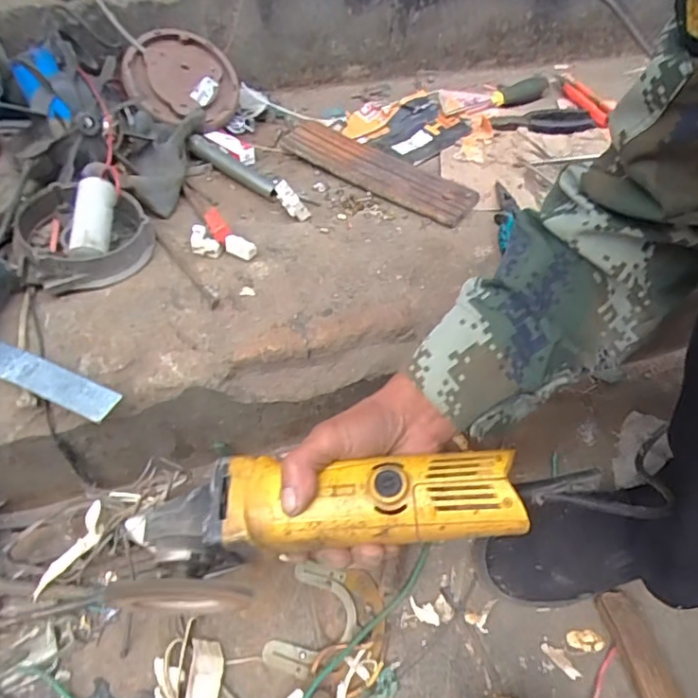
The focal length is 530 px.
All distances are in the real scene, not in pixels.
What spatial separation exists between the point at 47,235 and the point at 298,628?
1.545ft

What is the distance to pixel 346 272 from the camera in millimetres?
586

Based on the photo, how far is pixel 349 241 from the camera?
61.1cm

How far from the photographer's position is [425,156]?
0.73m

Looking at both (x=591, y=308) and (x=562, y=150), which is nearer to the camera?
(x=591, y=308)

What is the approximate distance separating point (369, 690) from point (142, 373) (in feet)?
1.11

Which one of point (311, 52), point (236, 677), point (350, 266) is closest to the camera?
point (236, 677)

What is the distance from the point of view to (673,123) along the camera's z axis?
292mm

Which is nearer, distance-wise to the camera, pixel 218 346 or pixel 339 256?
pixel 218 346

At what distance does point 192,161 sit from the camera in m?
0.72

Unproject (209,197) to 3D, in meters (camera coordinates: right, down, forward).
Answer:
(-0.172, -0.187, 0.654)

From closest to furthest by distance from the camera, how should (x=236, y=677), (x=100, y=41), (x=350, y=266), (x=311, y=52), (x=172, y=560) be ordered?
1. (x=172, y=560)
2. (x=236, y=677)
3. (x=350, y=266)
4. (x=100, y=41)
5. (x=311, y=52)

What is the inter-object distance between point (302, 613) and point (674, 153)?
18.17 inches

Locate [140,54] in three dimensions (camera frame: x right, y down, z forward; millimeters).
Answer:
(-277, -392, 706)

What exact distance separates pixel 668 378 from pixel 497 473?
0.50m

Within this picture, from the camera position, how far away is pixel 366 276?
58.6 cm

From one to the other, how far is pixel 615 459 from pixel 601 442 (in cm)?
2.8

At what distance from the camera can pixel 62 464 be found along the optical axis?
51.0 cm

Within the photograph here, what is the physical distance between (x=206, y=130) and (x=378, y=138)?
0.24 metres

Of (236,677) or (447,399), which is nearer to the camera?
(447,399)

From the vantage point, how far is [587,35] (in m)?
0.95

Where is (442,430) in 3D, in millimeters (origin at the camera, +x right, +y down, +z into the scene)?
(69, 61, 393)

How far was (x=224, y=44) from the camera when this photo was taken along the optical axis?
778mm
